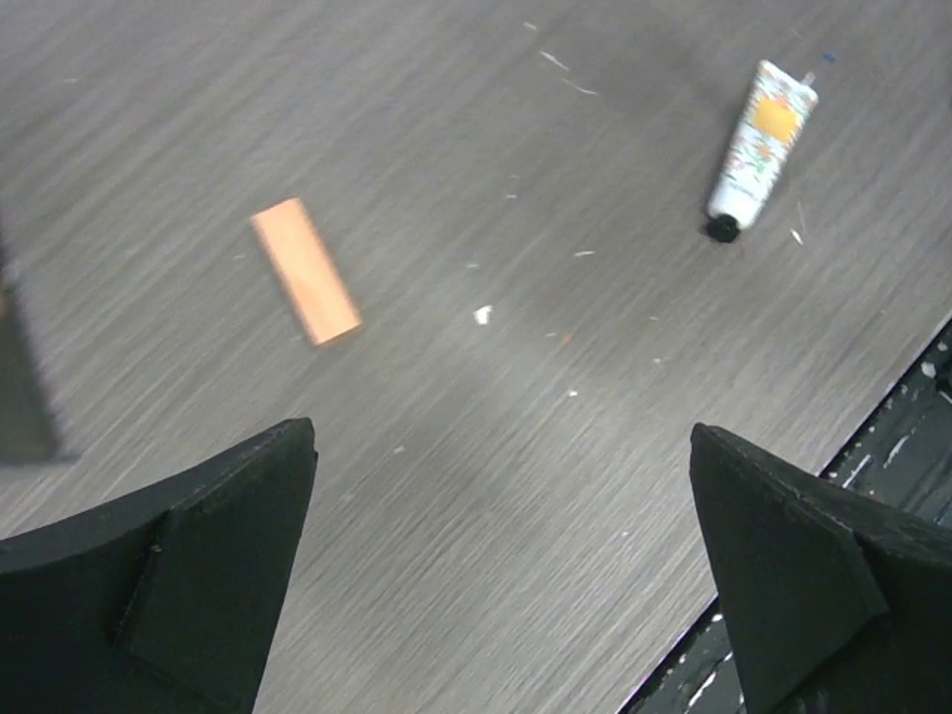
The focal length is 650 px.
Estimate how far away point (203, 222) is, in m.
0.335
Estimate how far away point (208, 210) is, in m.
0.337
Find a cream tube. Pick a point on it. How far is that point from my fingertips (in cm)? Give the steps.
Where the fingertips would meet: pixel (500, 438), depth ≈ 14.9 cm
Cream tube: pixel (781, 97), depth ≈ 36.7 cm
Ahead = object depth - fingertip depth = 36.7 - 14.9 = 21.8 cm
Right of the fingertips ≈ 15.8 cm
Down from the fingertips ≈ -16.9 cm
Total distance = √(ahead² + right² + down²) = √(21.8² + 15.8² + (-16.9)²) = 31.8 cm
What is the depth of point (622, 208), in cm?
35.7
